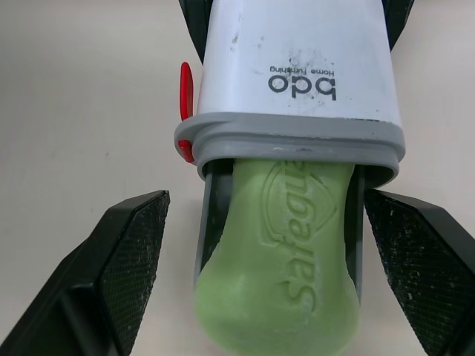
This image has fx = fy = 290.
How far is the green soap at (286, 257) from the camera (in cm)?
8.1
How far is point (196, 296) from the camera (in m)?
0.081
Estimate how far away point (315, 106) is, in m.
0.081
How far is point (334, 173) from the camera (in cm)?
8.1
